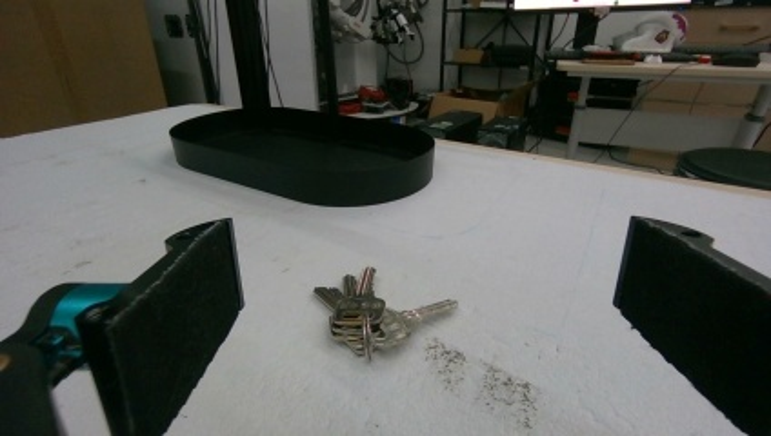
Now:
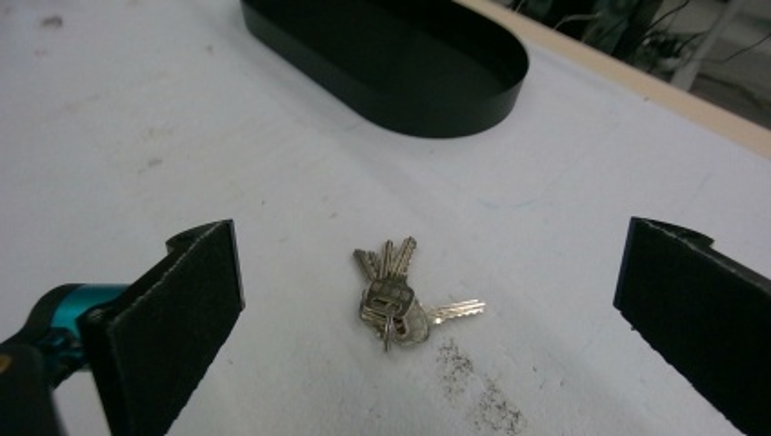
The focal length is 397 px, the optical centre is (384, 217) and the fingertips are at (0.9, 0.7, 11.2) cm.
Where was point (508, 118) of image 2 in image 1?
[430, 184]
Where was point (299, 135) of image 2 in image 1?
[240, 221]
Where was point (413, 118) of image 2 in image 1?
[348, 188]
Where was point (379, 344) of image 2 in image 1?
[360, 360]
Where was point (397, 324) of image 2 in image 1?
[374, 329]
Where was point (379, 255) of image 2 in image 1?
[340, 289]
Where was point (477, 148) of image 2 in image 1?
[410, 205]
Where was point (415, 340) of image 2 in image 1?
[397, 338]
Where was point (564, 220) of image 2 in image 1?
[505, 235]
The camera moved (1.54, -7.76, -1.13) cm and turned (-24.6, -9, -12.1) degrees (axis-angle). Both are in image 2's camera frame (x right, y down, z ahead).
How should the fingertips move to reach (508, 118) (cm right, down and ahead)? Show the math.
Match in image 1: (430, 184)
Lens distortion: small
Corrected for the turn = (430, 184) rotated by (24.6, 9, 12.1) degrees = (534, 11)
Parallax in y = 11 − 118 = -107 px
Pixels from centre = 11 − 217 = -206 px
Depth = (focal length × move down − pixels from centre × move ahead) ÷ parallax = (397 × (-7.76) − (-206) × (-1.13)) ÷ (-107) = (-3080.72 − 232.78) ÷ (-107) = -3313.5 ÷ (-107) = 31.0 cm
Right of the camera = (x − centre x) × depth ÷ focal length = (508 − 384) × 31.0 ÷ 397 = 9.7 cm
Down from the camera = (y − centre y) × depth ÷ focal length = (118 − 217) × 31.0 ÷ 397 = -7.7 cm
Offset = (right, down, depth) − fingertips = (9.7, -7.7, 31.0) − (0.9, 0.7, 11.2) = (8.8, -8.4, 19.8) cm
Between the fingers? no
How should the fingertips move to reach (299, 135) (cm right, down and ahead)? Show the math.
Match in image 1: (240, 221)
Lens distortion: small
Corrected for the turn = (240, 221) rotated by (24.6, 9, 12.1) degrees = (318, 18)
Parallax in y = 18 − 135 = -117 px
Pixels from centre = 18 − 217 = -199 px
Depth = (focal length × move down − pixels from centre × move ahead) ÷ parallax = (397 × (-7.76) − (-199) × (-1.13)) ÷ (-117) = (-3080.72 − 224.87) ÷ (-117) = -3305.59 ÷ (-117) = 28.3 cm
Right of the camera = (x − centre x) × depth ÷ focal length = (299 − 384) × 28.3 ÷ 397 = -6.1 cm
Down from the camera = (y − centre y) × depth ÷ focal length = (135 − 217) × 28.3 ÷ 397 = -5.8 cm
Offset = (right, down, depth) − fingertips = (-6.1, -5.8, 28.3) − (0.9, 0.7, 11.2) = (-7.0, -6.5, 17.1) cm
Between the fingers? no
